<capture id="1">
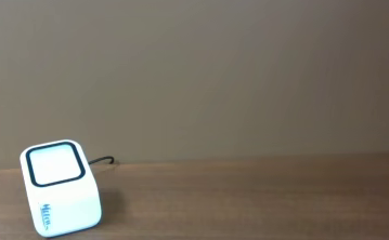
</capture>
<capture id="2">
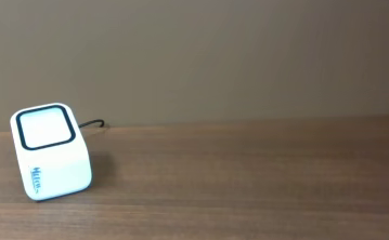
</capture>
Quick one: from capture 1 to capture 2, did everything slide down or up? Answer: up
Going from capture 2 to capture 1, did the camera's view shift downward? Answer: no
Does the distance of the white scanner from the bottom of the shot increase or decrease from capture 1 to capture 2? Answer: increase
